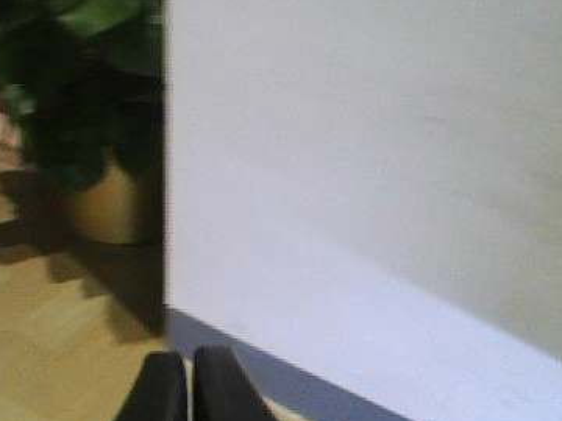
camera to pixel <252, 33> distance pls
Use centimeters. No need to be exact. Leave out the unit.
114

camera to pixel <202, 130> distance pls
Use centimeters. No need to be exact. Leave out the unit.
127

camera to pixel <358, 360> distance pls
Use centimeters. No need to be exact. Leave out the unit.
133

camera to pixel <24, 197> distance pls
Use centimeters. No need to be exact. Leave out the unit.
204

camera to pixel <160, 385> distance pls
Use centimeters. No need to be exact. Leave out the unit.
10

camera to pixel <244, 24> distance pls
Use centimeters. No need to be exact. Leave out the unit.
114

